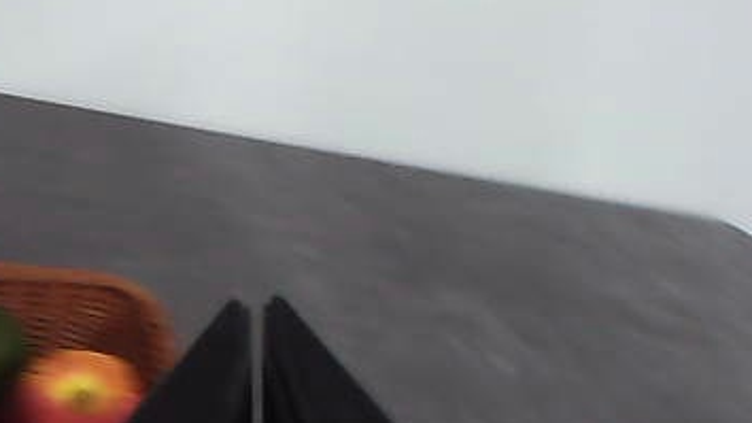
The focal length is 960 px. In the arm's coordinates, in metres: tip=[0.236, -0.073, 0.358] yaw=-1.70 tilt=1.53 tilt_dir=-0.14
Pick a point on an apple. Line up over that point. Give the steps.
Apple: at (69, 404)
Where the gripper would land: below the picture
Offset right in the picture ≈ -0.004 m
Offset up in the picture ≈ 0.256 m
Picture right, in the arm's axes = (cos(yaw), sin(yaw)) = (cos(-1.70), sin(-1.70)) = (-0.129, -0.992)
Picture up, in the arm's axes = (-sin(yaw), cos(yaw)) = (0.992, -0.129)
Move = offset right × picture right + offset up × picture up = -0.004 × (-0.129, -0.992) + 0.256 × (0.992, -0.129) = (0.254, -0.029) m
Goal = tip + move = (0.236, -0.073) + (0.254, -0.029) = (0.490, -0.102) m
Length of the move = √(0.254² + (-0.029)²) = 0.256 m
Lined up to begin with (within 0.02 m)? 0.256 ≥ 0.02, so no
